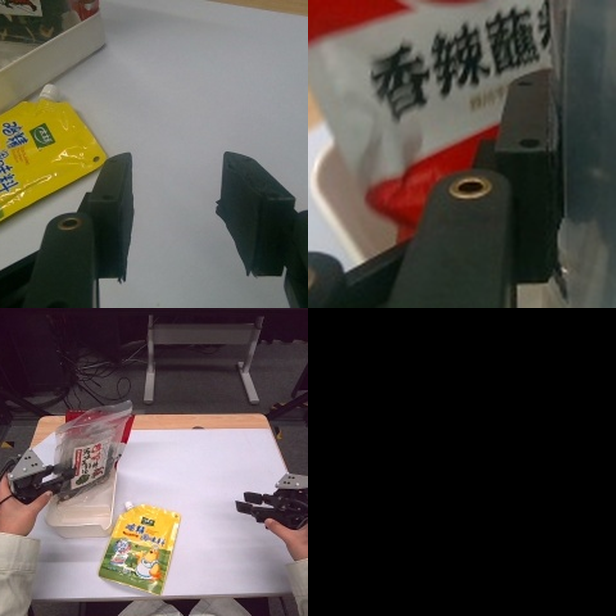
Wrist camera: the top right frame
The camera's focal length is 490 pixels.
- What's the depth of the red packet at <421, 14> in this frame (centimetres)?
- It's about 19 cm away.
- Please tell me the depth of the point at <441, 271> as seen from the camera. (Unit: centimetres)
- Close to 6 cm.
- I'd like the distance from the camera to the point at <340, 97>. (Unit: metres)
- 0.18 m from the camera.
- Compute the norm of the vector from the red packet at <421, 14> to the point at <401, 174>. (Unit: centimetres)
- Roughly 6 cm.
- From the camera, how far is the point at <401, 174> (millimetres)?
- Roughly 203 mm.
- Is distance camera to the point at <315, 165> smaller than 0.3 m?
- Yes.
